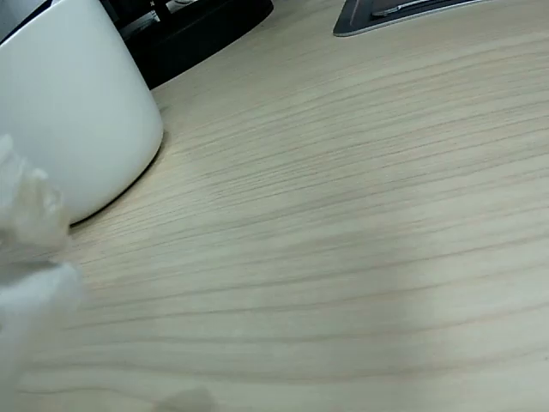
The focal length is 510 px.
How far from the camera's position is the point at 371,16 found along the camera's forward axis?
0.24 meters

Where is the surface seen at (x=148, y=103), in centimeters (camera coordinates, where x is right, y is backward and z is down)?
(-6.4, -20.6, -4.9)

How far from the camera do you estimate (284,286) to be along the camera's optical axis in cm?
11.1

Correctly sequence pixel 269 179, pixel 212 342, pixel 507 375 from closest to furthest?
pixel 507 375 < pixel 212 342 < pixel 269 179

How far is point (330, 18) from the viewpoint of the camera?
10.62 inches

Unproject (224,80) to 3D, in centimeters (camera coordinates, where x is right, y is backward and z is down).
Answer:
(-3.9, -26.1, -7.3)

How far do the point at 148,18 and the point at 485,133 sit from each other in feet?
1.13

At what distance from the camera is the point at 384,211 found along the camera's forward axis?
11.5 centimetres

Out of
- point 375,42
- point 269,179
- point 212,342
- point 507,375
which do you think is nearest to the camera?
point 507,375

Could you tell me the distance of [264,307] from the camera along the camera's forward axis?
0.11 m

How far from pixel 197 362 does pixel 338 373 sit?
3.4 cm

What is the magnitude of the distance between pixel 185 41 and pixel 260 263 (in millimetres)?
247

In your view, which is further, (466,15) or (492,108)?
(466,15)

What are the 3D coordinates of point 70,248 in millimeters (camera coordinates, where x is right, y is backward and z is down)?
(-90, -185, 12)

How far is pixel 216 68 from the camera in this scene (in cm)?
29.1

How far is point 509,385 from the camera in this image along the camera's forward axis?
0.221 feet

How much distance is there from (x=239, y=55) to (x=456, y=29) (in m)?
0.15

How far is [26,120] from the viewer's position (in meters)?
0.15

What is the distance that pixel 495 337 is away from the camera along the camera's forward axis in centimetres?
7.6

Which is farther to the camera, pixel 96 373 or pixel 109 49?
pixel 109 49

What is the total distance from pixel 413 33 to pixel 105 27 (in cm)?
12.6

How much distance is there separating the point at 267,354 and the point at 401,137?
7.1 centimetres

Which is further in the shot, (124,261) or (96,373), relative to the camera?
(124,261)
